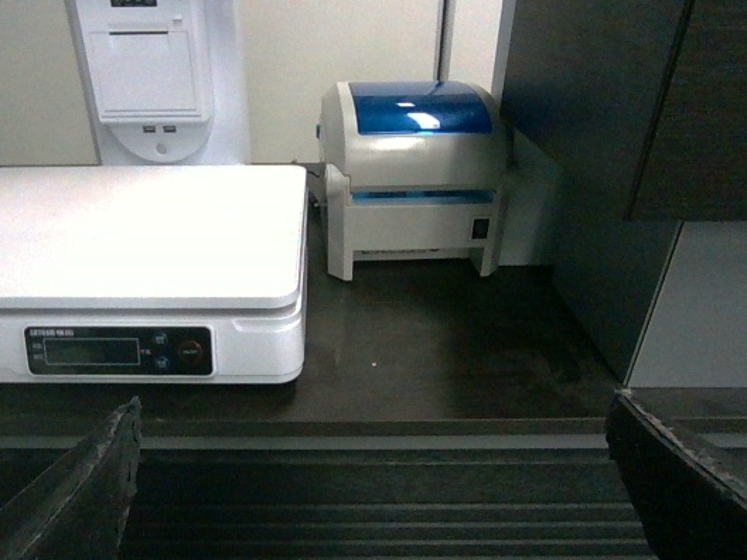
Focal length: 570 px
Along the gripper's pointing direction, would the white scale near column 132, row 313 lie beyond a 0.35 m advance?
no
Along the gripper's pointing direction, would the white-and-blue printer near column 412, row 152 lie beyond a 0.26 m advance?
yes
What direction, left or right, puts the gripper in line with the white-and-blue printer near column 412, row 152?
Confirmed: right.
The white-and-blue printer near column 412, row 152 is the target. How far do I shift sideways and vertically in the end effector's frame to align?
The gripper should go 2.9 in to the right and 3.0 in down.
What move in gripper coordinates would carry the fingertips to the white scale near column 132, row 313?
The fingertips will meet the white scale near column 132, row 313 after a gripper-frame move of 5.3 in to the left, 5.3 in down and 9.7 in forward.
